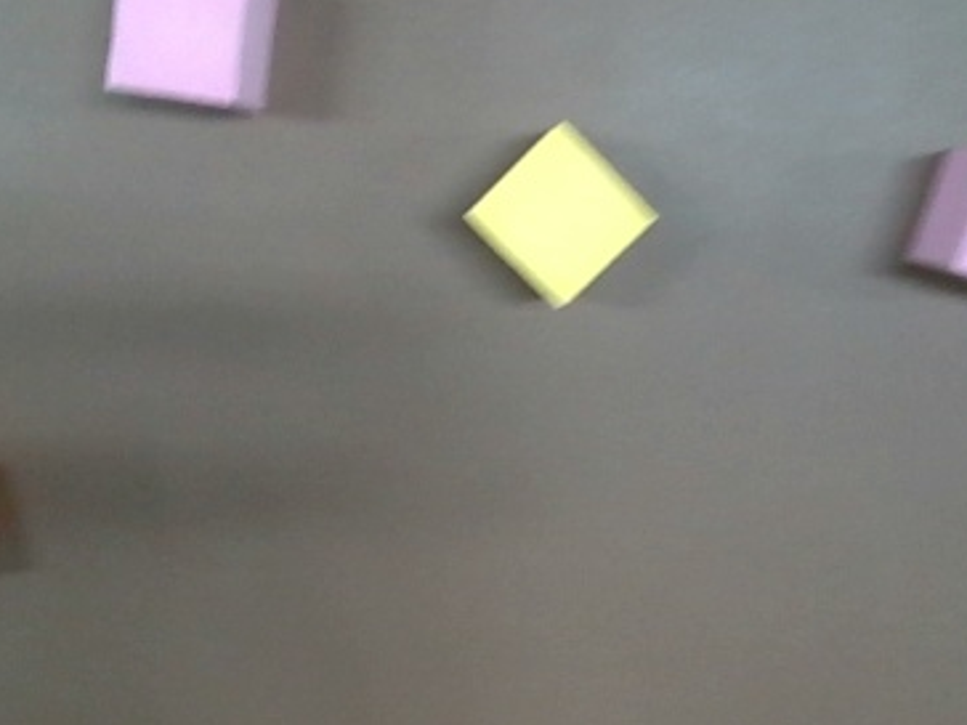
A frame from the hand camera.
> Can you estimate how wide the yellow block at (561, 213) actually is? Answer in meters. Digits only.
0.065
> how far is it the yellow block at (561, 213) to the pink block at (195, 14)
Answer in meters. Digits only.
0.190
